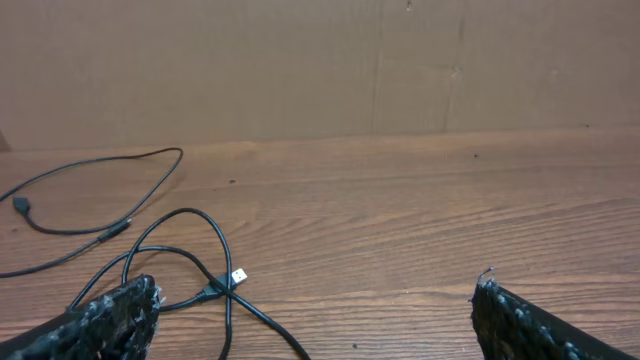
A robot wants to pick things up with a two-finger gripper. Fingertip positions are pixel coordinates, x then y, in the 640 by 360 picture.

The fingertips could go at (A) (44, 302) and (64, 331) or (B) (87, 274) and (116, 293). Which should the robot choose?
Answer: B

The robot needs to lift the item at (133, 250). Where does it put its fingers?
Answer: [[114, 254], [142, 286]]

